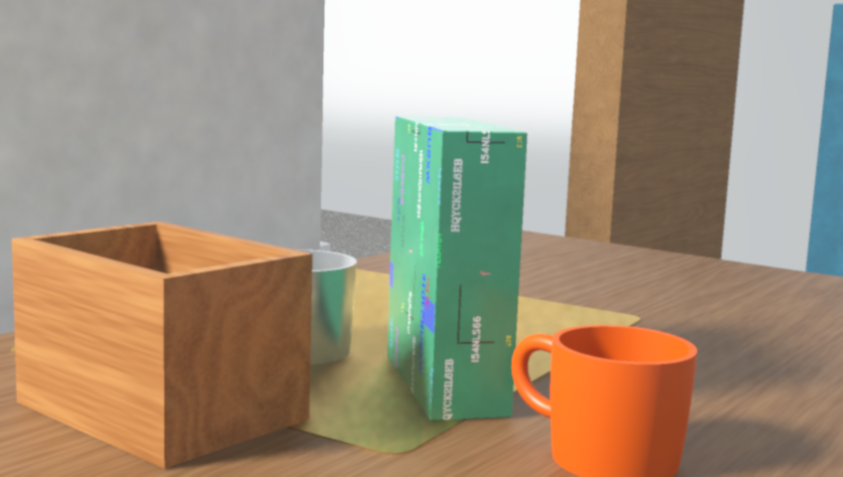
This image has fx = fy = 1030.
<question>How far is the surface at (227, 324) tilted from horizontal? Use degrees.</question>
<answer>90</answer>
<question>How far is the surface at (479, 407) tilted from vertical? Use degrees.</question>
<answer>0</answer>
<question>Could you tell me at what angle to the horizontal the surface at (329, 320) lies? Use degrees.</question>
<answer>87</answer>
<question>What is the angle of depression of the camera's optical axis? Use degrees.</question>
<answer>10</answer>
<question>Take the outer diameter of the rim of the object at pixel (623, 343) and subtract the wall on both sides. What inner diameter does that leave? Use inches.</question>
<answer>3</answer>
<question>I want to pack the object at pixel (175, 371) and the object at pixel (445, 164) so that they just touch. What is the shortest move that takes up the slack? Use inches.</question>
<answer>3</answer>
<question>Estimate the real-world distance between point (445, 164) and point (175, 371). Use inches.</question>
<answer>8</answer>
